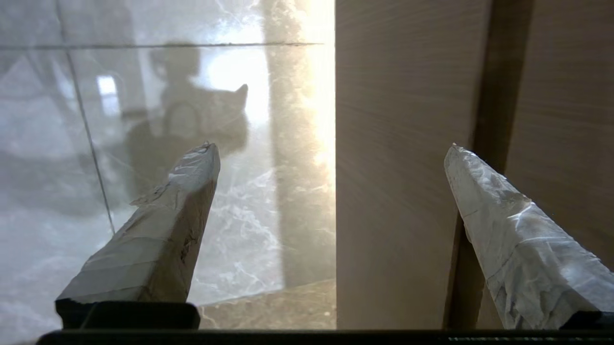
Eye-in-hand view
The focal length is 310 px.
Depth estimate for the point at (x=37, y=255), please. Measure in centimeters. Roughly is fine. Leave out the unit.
62
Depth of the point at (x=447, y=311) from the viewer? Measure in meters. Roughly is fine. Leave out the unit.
0.26
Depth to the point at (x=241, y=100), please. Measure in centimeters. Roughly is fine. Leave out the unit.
61
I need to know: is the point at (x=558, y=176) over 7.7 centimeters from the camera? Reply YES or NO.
YES.
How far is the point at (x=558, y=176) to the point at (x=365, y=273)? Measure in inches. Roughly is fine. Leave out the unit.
12
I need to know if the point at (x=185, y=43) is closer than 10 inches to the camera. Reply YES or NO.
NO.
